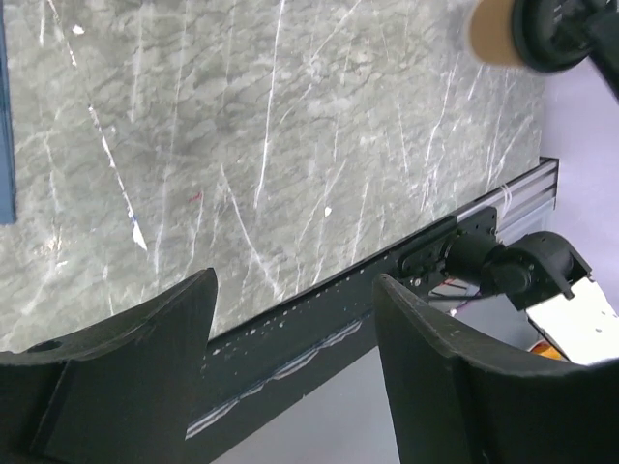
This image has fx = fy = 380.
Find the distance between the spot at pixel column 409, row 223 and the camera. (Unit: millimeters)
463 millimeters.

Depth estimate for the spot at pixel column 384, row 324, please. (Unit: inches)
5.1 inches.

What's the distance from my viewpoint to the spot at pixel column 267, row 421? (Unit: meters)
0.404 meters.

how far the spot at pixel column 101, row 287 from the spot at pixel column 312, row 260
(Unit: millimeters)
194 millimeters.

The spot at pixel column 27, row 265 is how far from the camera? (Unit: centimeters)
25.0 centimeters.

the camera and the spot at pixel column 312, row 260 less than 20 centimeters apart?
No.

